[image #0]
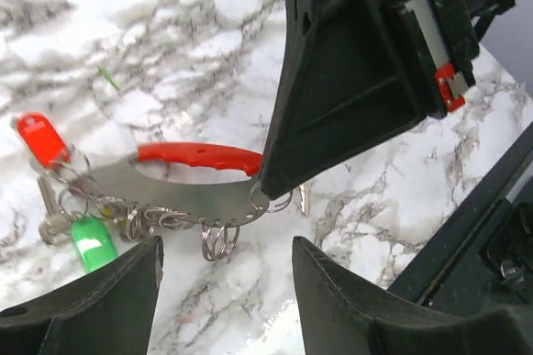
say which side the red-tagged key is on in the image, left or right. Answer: left
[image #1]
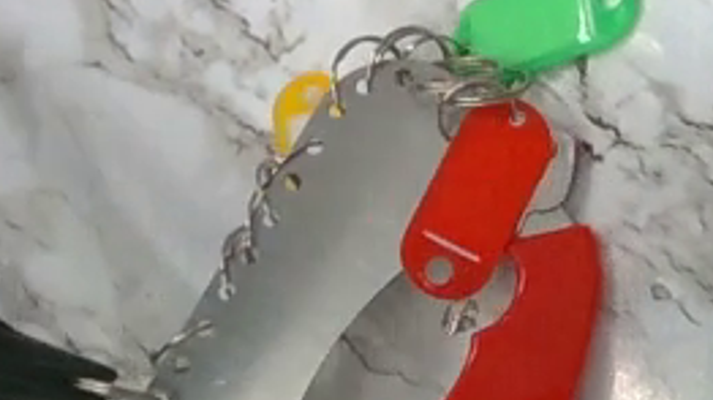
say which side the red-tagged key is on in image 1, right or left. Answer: right
